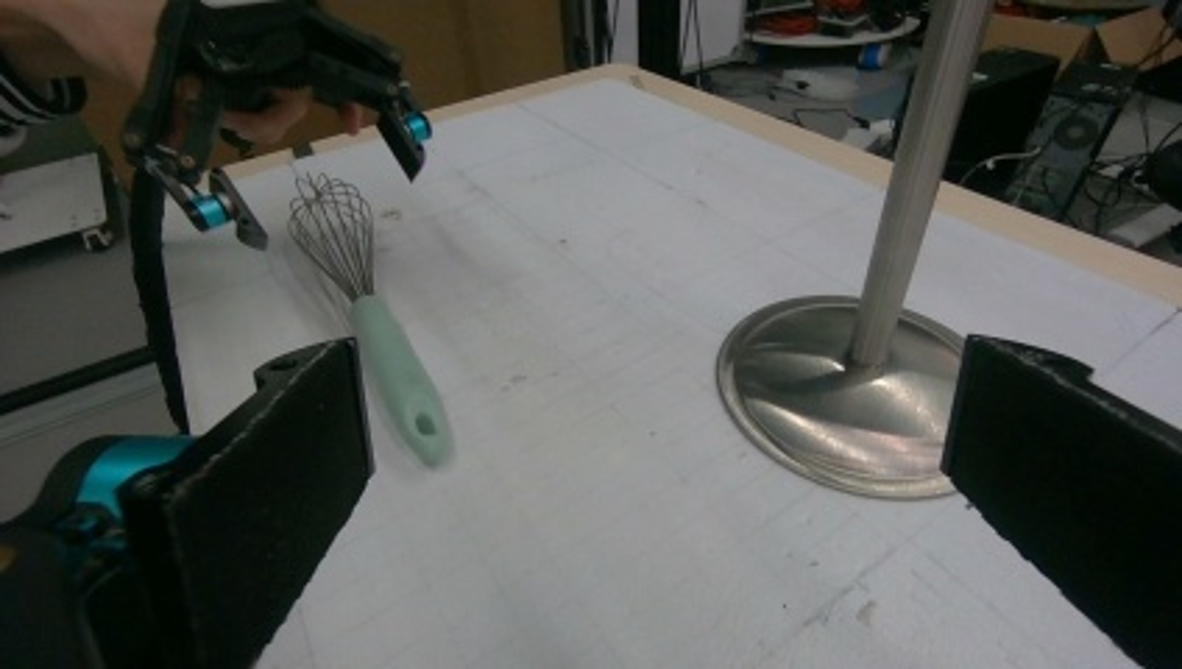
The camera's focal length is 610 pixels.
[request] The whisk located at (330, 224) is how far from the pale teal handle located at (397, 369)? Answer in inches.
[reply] Roughly 9.1 in in a straight line.
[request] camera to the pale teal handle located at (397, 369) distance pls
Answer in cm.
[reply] I'd estimate 32.0 cm.
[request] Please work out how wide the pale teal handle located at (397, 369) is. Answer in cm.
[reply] Something like 2.4 cm.
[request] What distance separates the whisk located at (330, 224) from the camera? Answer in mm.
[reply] Its depth is about 493 mm.
